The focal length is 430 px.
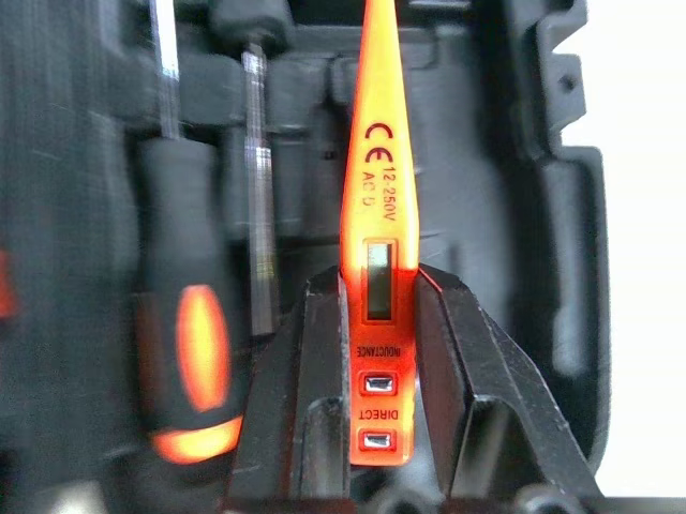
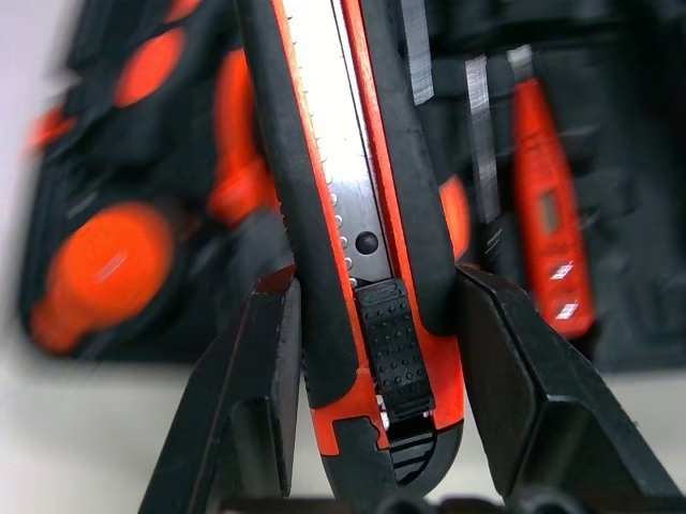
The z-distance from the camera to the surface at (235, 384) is 63 mm.
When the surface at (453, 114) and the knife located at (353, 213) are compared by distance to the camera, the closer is the knife located at (353, 213).
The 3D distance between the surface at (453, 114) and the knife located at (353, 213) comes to 106 mm.
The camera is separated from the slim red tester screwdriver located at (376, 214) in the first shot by 88 mm.
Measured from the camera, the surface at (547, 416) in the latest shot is 61 mm away.
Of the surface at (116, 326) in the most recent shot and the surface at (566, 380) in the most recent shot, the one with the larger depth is the surface at (116, 326) in the most recent shot.
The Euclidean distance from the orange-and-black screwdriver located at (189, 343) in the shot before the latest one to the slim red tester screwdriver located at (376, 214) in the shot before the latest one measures 59 mm.
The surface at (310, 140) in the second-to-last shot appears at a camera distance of 131 mm.
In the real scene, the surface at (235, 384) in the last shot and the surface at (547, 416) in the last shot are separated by 46 mm, point to point.
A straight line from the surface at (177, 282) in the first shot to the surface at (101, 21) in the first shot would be 76 mm long.
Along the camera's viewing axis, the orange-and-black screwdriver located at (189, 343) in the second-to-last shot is 107 mm out.
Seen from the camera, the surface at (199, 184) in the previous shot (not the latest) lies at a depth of 118 mm.
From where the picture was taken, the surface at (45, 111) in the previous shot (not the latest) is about 103 mm away.
